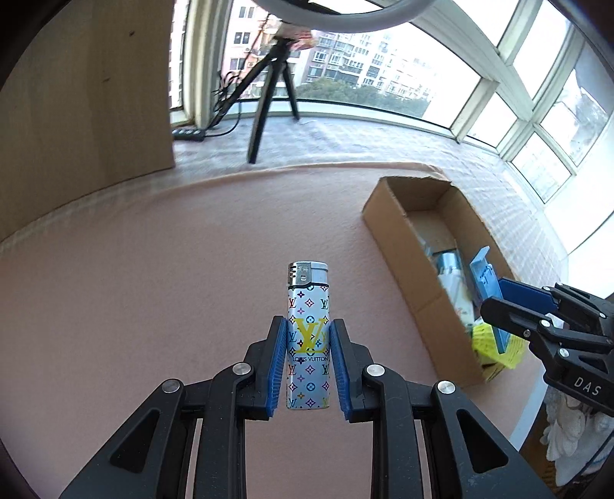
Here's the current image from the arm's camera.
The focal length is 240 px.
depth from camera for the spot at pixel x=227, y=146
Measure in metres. around 0.318 metres
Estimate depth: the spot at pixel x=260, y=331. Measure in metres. around 0.194 metres
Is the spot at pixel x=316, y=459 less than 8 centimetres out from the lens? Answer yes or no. no
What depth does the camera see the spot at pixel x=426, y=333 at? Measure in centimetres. around 22.4 centimetres
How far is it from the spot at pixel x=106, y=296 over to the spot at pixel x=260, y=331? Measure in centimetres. around 15.9 centimetres
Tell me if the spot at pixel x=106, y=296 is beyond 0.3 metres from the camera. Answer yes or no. no
